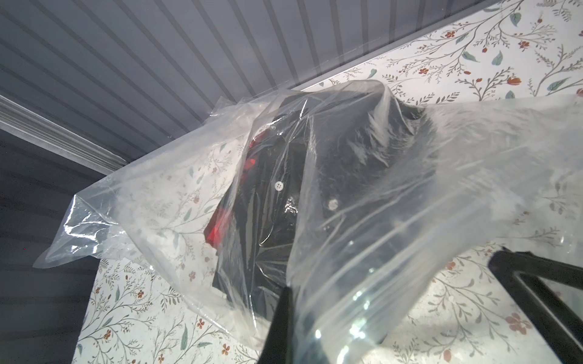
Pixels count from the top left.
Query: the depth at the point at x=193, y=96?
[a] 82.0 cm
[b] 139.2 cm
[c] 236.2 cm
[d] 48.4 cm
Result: [d] 48.4 cm
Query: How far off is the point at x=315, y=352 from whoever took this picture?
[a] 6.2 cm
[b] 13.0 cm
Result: [a] 6.2 cm
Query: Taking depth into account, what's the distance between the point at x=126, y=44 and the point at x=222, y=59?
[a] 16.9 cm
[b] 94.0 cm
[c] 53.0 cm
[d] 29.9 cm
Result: [a] 16.9 cm
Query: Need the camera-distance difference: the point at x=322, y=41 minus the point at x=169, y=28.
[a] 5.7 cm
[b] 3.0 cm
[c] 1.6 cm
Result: [a] 5.7 cm
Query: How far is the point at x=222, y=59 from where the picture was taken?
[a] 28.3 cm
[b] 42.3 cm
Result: [b] 42.3 cm
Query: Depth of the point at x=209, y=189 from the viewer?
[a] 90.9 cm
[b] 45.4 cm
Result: [b] 45.4 cm
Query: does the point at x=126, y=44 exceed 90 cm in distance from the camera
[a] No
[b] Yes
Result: [a] No
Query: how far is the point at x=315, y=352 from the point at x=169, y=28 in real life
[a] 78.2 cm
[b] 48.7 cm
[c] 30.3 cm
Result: [b] 48.7 cm
